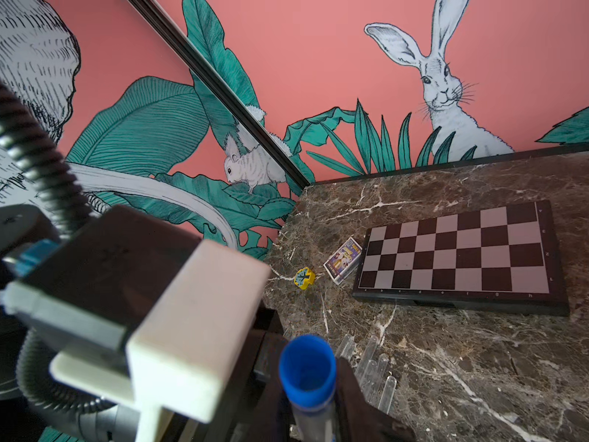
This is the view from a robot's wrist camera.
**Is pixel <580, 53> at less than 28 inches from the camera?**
yes

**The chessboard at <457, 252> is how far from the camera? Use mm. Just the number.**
361

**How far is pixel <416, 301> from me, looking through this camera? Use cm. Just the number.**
37.3

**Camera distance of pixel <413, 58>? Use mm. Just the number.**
428

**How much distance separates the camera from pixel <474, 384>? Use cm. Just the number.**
28.6

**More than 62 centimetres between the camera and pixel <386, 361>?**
no

